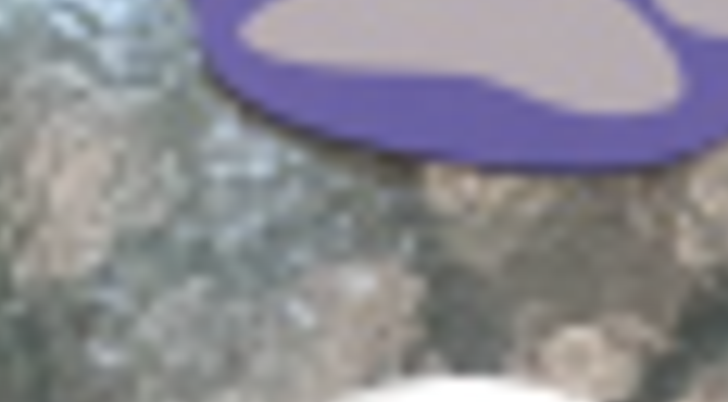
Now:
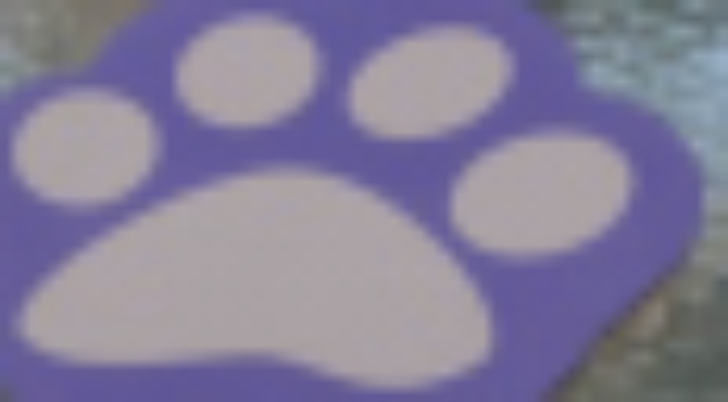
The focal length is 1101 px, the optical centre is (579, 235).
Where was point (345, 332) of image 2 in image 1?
[547, 70]
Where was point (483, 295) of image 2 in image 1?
[677, 57]
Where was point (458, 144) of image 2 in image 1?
out of view
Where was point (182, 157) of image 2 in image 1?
out of view
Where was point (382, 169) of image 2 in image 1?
out of view
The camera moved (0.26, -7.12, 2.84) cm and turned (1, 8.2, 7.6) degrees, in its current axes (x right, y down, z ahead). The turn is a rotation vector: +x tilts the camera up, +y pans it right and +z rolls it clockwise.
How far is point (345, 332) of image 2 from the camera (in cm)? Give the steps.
In image 1: (547, 70)
Lens distortion: small
Without the rotation = (547, 70) rotated by (-1, -8.2, -7.6) degrees = (368, 103)
Parallax in y = 103 - 332 = -229 px
Pixels from centre = 103 - 235 = -132 px
Depth = (focal length * move down - pixels from centre * move ahead) / parallax = (1101 * (-7.12) - (-132) * 2.84) / (-229) = (-7839.12 - (-374.88)) / (-229) = -7464.24 / (-229) = 32.6 cm
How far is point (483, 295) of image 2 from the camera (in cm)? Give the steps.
In image 1: (677, 57)
Lens distortion: small
Without the rotation = (677, 57) rotated by (-1, -8.2, -7.6) degrees = (496, 76)
Parallax in y = 76 - 295 = -219 px
Pixels from centre = 76 - 235 = -159 px
Depth = (focal length * move down - pixels from centre * move ahead) / parallax = (1101 * (-7.12) - (-159) * 2.84) / (-219) = (-7839.12 - (-451.56)) / (-219) = -7387.56 / (-219) = 33.7 cm
